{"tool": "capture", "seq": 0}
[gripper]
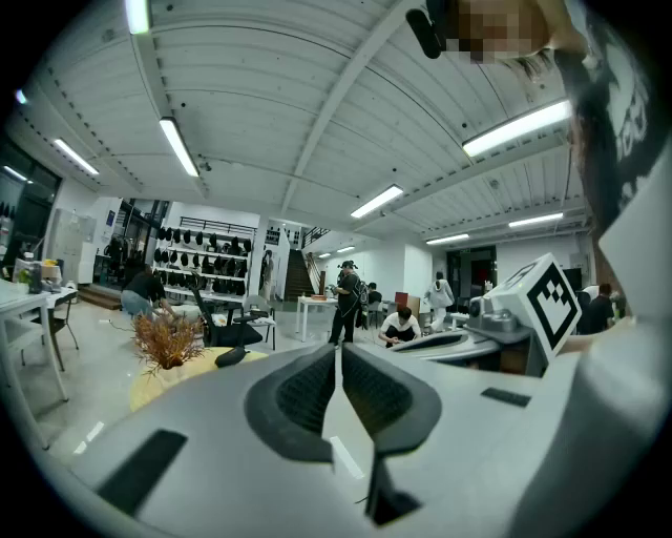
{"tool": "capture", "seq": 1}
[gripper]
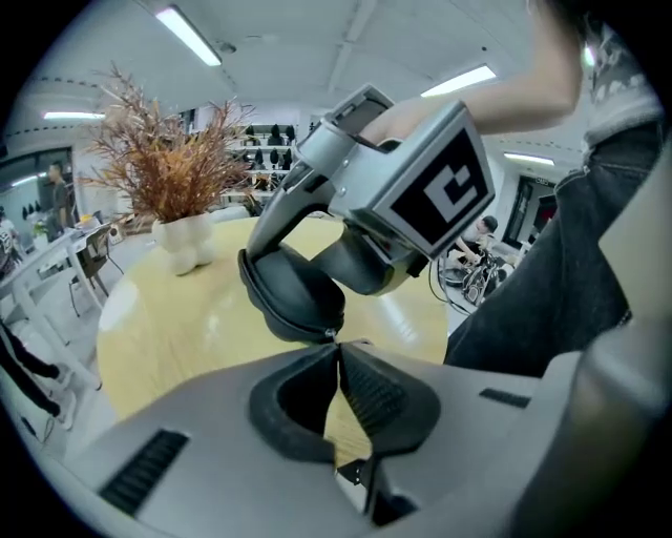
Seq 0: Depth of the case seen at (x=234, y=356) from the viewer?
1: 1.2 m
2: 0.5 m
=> 2
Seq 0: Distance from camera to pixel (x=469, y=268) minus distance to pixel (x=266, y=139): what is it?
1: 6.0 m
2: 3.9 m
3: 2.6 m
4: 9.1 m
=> 3
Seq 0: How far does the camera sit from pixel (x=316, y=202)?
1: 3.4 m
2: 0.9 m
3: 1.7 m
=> 1
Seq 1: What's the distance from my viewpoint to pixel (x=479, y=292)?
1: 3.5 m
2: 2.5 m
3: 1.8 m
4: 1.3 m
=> 4
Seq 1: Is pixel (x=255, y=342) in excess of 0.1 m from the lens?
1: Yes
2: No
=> 1
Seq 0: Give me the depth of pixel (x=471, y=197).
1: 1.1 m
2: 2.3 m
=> 2
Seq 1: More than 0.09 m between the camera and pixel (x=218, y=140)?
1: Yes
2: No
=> 1
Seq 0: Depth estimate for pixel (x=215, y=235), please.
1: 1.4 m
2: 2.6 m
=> 2
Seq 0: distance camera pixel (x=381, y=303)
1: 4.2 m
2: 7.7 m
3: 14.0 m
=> 1
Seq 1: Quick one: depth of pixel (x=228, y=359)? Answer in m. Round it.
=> 0.1 m
